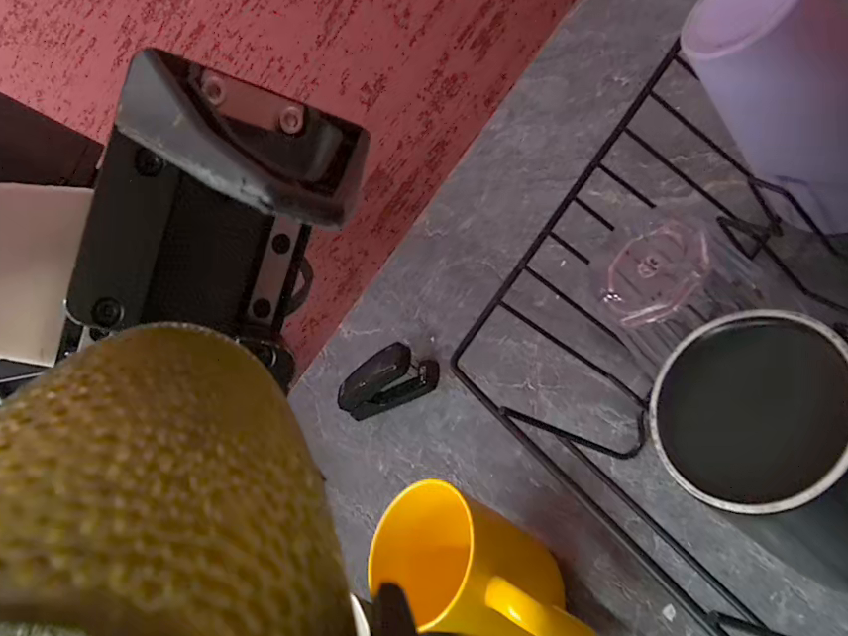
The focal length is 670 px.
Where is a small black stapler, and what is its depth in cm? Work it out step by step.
Location: (389, 377)
Opposite edges: (337, 405), (434, 356)
Size in the image = sqrt((434 - 337)**2 + (405 - 356)**2) = 109 px
Actual size ~ 10.3 cm
Distance from the camera = focal length * actual size / size in the image = 670 * 10.3 / 109 = 63.3 cm
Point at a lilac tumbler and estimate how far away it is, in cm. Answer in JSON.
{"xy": [789, 82], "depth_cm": 31.8}
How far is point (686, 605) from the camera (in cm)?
33.7
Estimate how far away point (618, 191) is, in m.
0.549
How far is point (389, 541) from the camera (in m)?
0.420
